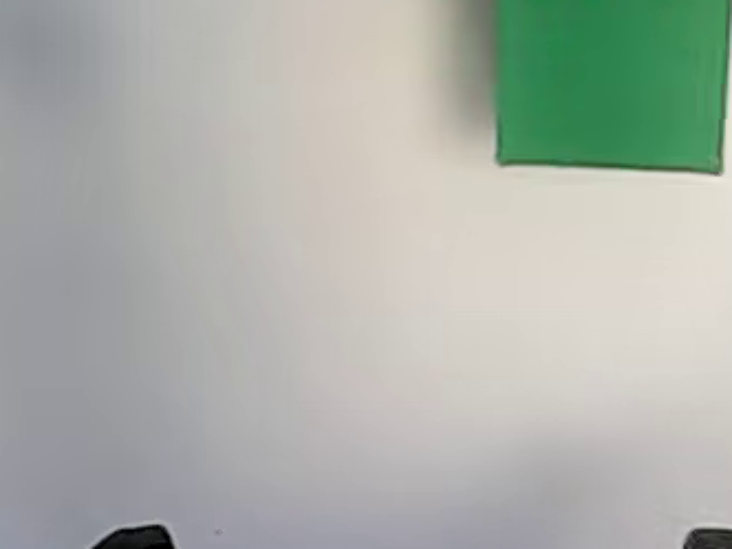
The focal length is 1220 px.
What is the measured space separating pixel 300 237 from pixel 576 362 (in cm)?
3.4

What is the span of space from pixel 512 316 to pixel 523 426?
13 mm

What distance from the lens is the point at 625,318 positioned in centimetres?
13.0

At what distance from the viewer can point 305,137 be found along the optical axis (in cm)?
13.3

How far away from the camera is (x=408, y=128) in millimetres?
130

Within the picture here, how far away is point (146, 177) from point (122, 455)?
37 mm

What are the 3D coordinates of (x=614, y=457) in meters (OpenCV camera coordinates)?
(0.028, 0.021, 0.134)

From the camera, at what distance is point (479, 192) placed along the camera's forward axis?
130mm

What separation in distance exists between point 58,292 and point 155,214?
1.8 centimetres

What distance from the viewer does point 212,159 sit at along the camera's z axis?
13.6 cm

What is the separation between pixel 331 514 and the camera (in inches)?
5.72

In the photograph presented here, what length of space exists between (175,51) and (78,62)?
1.3 centimetres

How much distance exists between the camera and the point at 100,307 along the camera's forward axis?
145 mm

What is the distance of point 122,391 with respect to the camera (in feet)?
0.485

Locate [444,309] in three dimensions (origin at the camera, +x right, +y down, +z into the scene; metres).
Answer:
(0.009, 0.004, 0.135)

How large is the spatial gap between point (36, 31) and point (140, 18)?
1.4 centimetres

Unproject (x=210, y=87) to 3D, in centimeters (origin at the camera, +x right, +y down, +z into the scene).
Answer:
(-1.8, -2.1, 13.4)

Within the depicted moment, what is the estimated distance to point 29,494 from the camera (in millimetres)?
158
